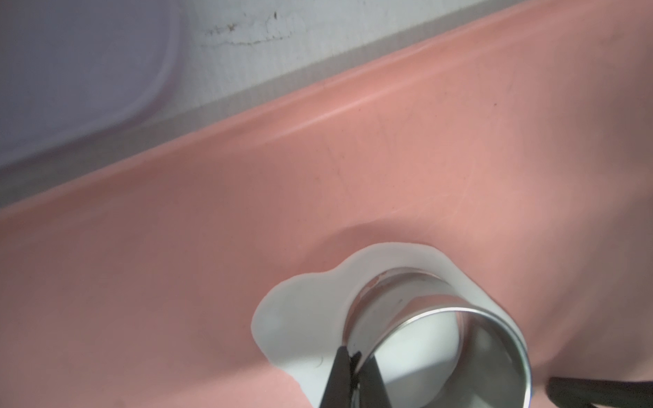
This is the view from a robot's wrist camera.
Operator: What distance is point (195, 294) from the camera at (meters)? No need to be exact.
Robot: Around 0.10 m.
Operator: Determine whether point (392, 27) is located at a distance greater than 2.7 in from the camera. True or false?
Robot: true
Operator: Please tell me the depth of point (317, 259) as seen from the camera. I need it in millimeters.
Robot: Close to 109 mm.
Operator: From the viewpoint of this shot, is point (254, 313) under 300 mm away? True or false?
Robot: true
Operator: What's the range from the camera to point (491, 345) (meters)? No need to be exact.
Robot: About 0.10 m.
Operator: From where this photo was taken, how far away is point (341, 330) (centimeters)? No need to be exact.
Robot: Close to 11 cm.
